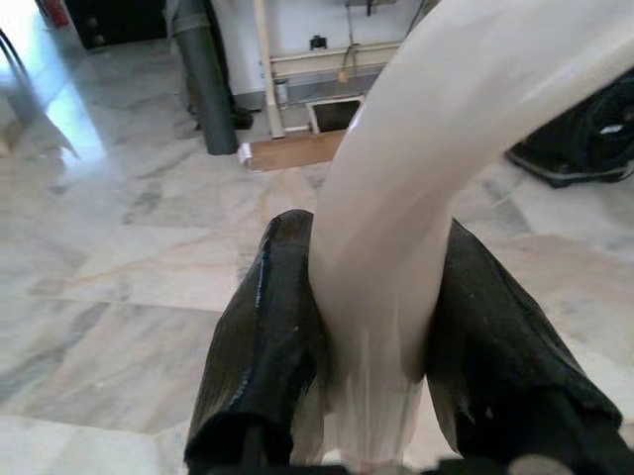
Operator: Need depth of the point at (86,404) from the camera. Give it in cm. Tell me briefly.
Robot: The point at (86,404) lies at roughly 83.3 centimetres from the camera.
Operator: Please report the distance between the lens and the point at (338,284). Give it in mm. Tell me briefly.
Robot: Seen from the camera, the point at (338,284) lies at a depth of 60 millimetres.
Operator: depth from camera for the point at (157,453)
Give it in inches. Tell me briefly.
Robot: The distance from the camera to the point at (157,453) is 29.7 inches.
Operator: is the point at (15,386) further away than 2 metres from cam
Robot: No
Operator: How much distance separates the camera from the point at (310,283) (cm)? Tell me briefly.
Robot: The point at (310,283) sits 6.4 centimetres from the camera.
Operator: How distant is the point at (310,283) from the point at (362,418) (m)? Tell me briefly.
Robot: From the point at (362,418) to the point at (310,283) it is 0.032 metres.
